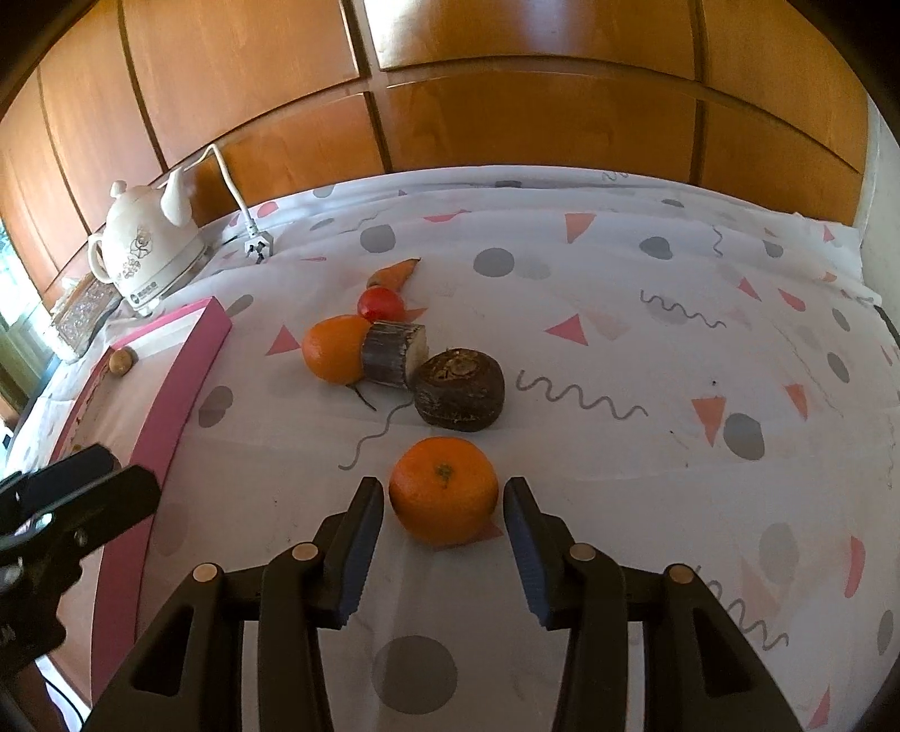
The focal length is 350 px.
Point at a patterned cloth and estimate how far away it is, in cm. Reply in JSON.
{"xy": [698, 357], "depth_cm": 16.4}
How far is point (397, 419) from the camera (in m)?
0.166
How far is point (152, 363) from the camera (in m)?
0.239
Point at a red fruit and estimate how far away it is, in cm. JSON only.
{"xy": [379, 303], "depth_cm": 19.9}
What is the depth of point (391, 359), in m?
0.159
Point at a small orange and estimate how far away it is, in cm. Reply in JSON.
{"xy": [442, 491], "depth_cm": 10.7}
